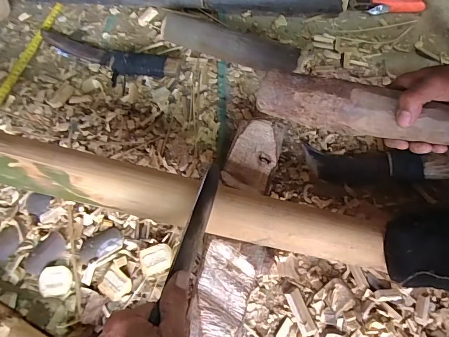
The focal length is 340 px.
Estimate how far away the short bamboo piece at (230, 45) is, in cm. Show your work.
Opposite edges: (161, 24), (297, 65)
Physical span ~ 25.8 cm
Apparent span = sqrt((297 - 161)**2 + (65 - 24)**2) = 142 px
Distance = focal length * physical span / apparent span = 340 * 25.8 / 142 = 61.8 cm
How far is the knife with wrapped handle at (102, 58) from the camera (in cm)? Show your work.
Opposite edges: (43, 39), (180, 69)
Physical span ~ 26.3 cm
Apparent span = sqrt((180 - 43)**2 + (69 - 39)**2) = 140 px
Distance = focal length * physical span / apparent span = 340 * 26.3 / 140 = 63.9 cm
